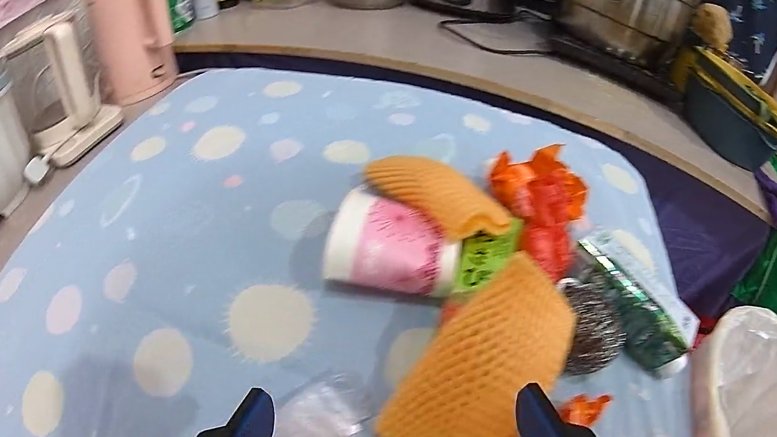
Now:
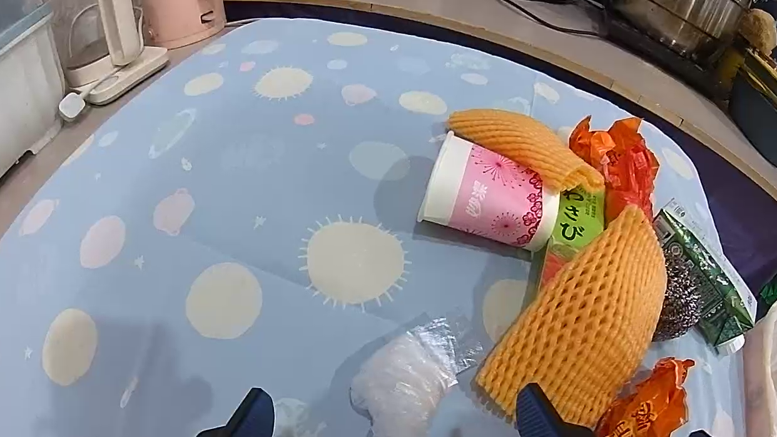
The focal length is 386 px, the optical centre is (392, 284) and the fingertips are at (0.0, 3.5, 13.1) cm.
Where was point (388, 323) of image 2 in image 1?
[299, 378]
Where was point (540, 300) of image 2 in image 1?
[429, 353]
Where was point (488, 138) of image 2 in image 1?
[392, 190]
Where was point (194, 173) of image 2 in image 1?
[138, 241]
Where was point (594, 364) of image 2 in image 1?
[484, 413]
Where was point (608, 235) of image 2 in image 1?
[493, 286]
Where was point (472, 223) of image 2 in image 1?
[372, 279]
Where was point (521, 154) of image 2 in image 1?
[421, 205]
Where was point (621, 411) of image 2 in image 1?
out of view
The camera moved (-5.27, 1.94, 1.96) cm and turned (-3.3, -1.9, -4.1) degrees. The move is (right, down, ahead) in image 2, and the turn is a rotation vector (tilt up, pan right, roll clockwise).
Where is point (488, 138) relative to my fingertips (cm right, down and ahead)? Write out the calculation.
Same point in image 1: (392, 190)
Lens distortion: too large to triangulate
Depth by eye: about 26.2 cm
Right of the camera: about 7.0 cm
Down from the camera: about -10.7 cm
Offset = (right, down, depth) - fingertips = (7.0, -10.7, 26.2) - (0.0, 3.5, 13.1) = (7.0, -14.2, 13.1) cm
Between the fingers? no
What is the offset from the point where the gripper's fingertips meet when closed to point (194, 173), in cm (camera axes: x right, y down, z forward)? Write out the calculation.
Same point in image 1: (138, 241)
Lens distortion: too large to triangulate
Depth by eye: about 26.8 cm
Right of the camera: about -15.7 cm
Down from the camera: about -8.9 cm
Offset = (right, down, depth) - fingertips = (-15.7, -8.9, 26.8) - (0.0, 3.5, 13.1) = (-15.7, -12.4, 13.7) cm
Between the fingers? no
